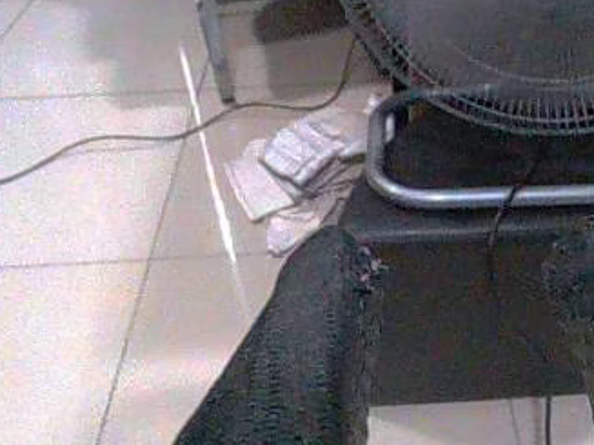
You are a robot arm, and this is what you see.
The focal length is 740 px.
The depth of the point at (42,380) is 1.10 m.
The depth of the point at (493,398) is 0.95 m.
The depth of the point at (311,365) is 0.07 m.
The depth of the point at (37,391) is 1.08 m.
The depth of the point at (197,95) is 1.59 m.
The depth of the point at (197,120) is 1.52 m.
